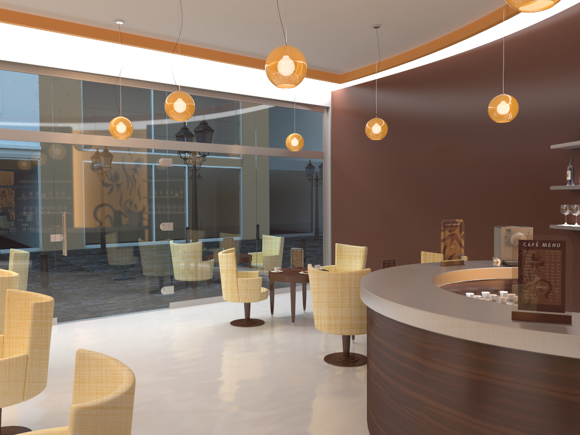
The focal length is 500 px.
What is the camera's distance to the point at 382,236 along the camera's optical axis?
8684 millimetres

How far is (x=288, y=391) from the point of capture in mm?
4443

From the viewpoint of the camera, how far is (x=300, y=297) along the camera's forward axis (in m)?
8.84

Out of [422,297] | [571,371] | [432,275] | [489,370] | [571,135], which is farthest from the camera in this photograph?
[571,135]

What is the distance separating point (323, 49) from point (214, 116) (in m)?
2.07

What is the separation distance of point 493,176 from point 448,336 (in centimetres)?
469

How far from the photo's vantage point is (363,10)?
241 inches

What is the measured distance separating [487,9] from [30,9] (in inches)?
217

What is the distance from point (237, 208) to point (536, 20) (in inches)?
202

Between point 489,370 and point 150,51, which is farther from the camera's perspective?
point 150,51

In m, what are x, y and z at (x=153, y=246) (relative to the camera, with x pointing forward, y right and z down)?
(7.73, -2.10, 0.45)

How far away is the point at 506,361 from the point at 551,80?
4563 millimetres

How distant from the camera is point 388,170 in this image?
28.0 ft

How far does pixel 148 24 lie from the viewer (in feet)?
21.5

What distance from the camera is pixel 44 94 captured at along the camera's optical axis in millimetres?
6770

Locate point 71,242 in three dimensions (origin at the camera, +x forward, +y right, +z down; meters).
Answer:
(7.02, -3.05, 0.35)

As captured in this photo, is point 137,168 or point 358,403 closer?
point 358,403

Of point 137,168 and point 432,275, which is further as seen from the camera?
point 137,168

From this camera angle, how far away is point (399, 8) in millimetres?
6048

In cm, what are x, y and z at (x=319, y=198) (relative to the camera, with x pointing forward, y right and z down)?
(969, 57, -37)

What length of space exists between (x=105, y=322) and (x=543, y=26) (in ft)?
22.3

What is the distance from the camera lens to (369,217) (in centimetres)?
895

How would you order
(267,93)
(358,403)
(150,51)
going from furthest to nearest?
1. (267,93)
2. (150,51)
3. (358,403)
